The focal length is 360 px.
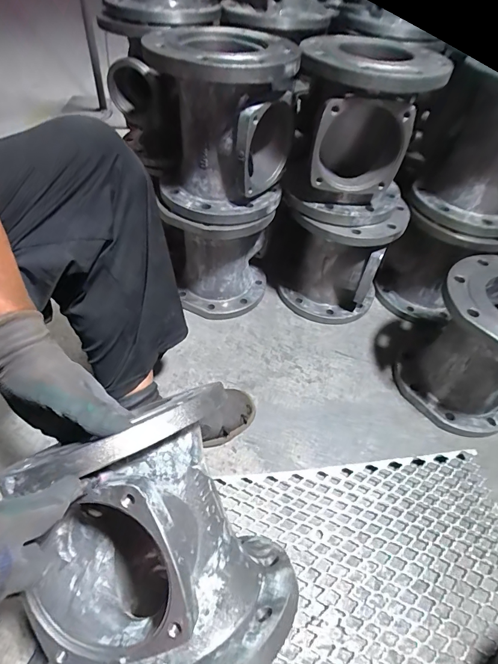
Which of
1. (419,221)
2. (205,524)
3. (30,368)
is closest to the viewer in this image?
(30,368)

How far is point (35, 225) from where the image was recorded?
373 millimetres

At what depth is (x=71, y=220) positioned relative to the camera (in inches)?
15.05

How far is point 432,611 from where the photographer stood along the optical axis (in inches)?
20.36

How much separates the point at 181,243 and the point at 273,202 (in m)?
0.260

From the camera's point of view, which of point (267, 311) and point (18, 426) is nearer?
point (18, 426)

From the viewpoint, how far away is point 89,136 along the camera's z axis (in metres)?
0.383

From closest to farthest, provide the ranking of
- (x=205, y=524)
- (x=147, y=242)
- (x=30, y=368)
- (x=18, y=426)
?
(x=30, y=368) < (x=205, y=524) < (x=147, y=242) < (x=18, y=426)

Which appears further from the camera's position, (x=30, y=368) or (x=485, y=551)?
(x=485, y=551)

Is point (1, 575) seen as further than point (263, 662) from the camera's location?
No

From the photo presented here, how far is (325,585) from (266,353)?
1.410 ft

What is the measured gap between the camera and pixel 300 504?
0.595 m

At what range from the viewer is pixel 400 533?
22.76 inches

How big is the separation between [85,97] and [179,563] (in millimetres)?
2250

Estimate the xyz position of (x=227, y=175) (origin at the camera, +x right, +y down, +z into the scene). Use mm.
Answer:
(-38, -278, 642)

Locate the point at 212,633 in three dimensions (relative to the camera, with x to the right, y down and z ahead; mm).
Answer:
(-34, 285, 341)

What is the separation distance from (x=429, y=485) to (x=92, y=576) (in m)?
0.535

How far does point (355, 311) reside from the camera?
2.867ft

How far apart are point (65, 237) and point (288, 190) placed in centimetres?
47.9

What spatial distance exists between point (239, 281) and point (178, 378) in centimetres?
27.2

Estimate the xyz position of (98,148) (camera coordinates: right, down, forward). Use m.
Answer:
(-0.155, -0.189, 0.372)

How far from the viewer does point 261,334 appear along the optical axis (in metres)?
0.836

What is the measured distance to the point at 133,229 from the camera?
17.18 inches
